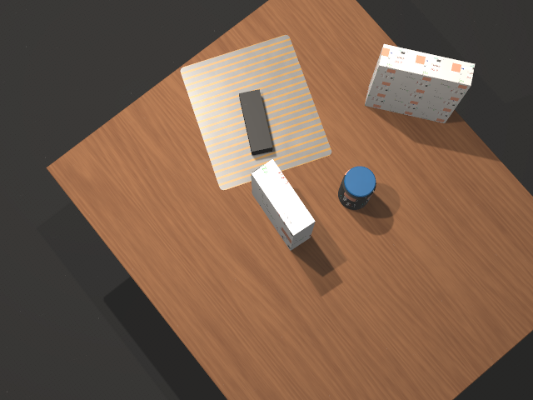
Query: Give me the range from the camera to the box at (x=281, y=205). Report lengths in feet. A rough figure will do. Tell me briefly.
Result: About 6 feet from the camera.
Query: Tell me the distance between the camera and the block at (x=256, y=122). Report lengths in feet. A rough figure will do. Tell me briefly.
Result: That's 7 feet.
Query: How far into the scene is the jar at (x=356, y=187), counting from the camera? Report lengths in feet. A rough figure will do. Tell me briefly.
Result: Its depth is about 6 feet.
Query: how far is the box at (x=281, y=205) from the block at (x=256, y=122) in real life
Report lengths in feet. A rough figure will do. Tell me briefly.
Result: Looks like 1 foot.
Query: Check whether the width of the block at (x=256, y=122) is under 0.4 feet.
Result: Yes
